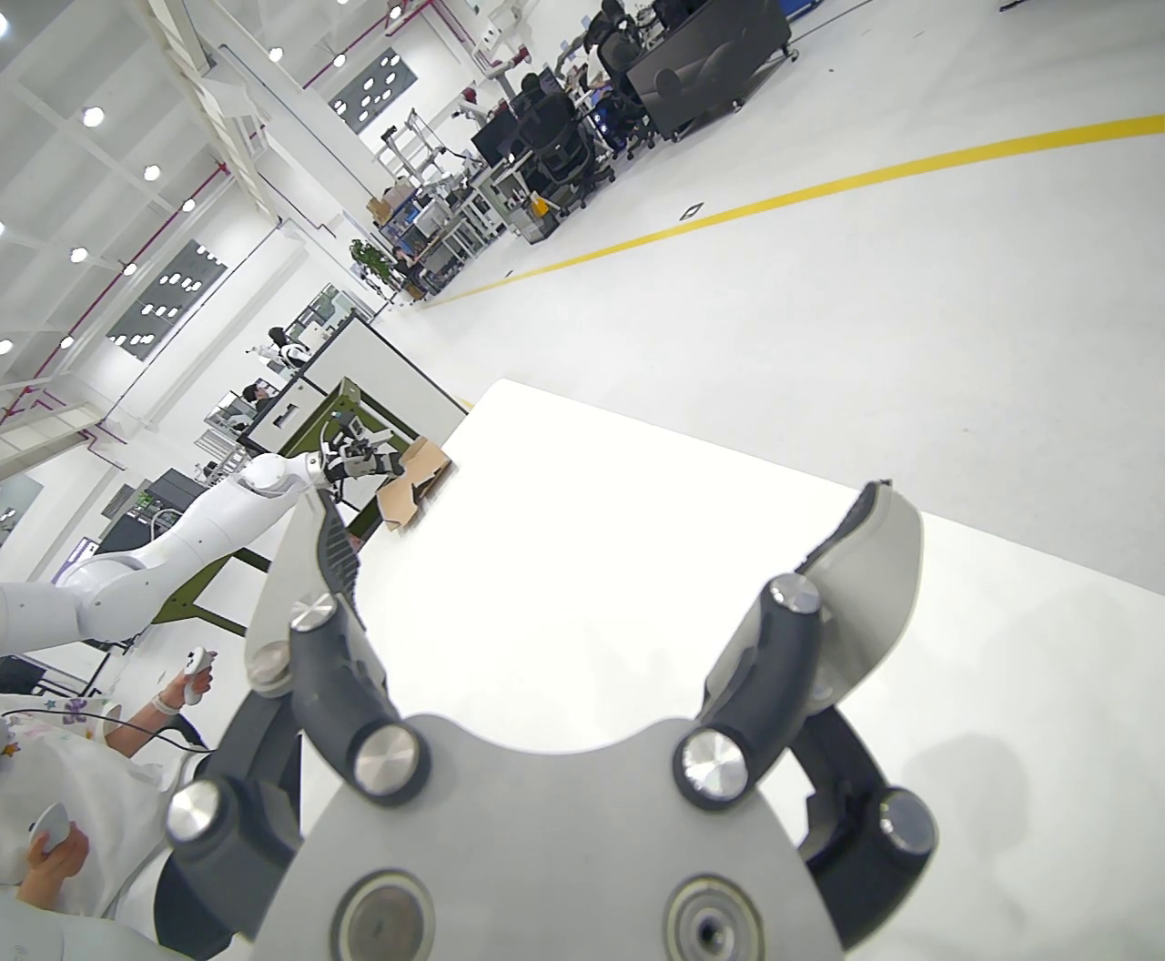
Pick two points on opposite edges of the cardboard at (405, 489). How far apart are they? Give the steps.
Physical size ≈ 16.1 cm
Edge pixels: (384, 522), (435, 444)
Size in pixels = sqrt((435 - 384)^2 + (522 - 444)^2) = 93 px
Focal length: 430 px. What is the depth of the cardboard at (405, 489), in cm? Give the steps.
Distance from the camera = focal length * physical size / size in pixels = 430 * 16.1 / 93 = 74.4 cm
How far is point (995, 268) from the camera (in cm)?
96.6
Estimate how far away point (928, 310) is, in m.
1.030
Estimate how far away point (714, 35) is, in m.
2.639
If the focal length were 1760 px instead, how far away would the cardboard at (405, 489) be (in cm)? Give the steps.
Distance from the camera = focal length * physical size / size in pixels = 1760 * 16.1 / 93 = 304.7 cm
